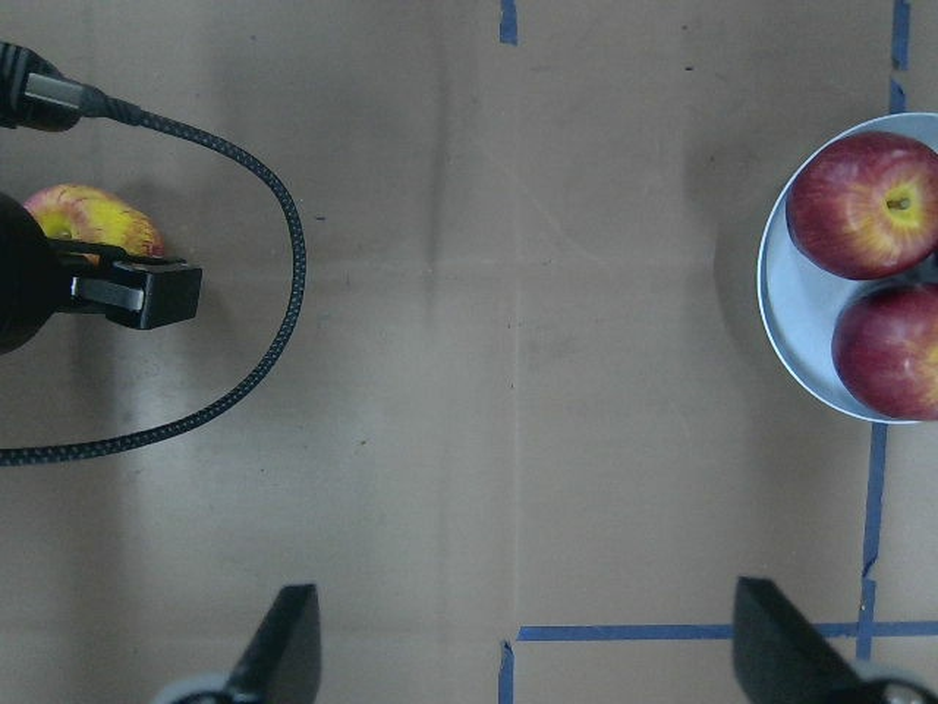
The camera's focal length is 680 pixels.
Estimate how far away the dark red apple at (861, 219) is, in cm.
36.1
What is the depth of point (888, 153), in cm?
35.0
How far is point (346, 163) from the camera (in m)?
0.412
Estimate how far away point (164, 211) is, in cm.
41.5
